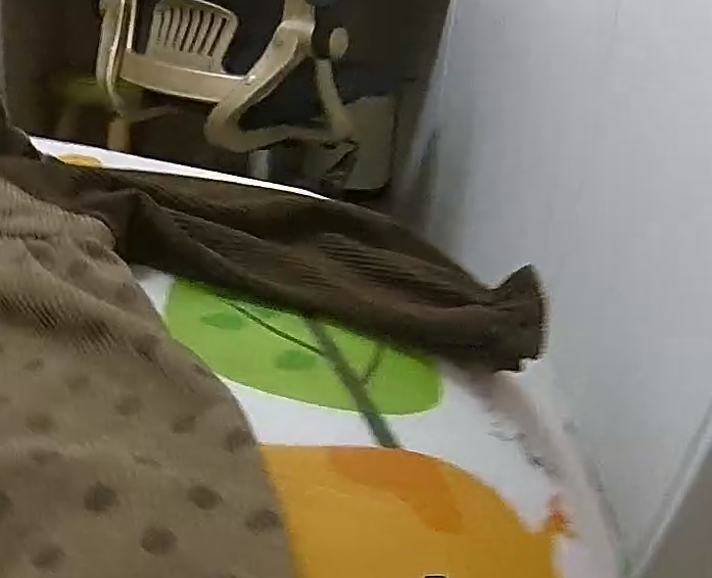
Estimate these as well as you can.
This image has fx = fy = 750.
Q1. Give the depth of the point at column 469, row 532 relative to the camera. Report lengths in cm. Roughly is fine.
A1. 28 cm

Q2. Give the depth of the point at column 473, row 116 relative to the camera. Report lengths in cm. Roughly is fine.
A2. 134 cm

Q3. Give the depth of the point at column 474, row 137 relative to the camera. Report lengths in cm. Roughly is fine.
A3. 133 cm

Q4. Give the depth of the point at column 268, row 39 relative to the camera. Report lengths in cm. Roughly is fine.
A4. 121 cm

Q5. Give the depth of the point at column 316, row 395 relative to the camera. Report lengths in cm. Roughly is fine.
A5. 31 cm

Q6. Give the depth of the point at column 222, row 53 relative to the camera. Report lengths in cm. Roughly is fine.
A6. 121 cm

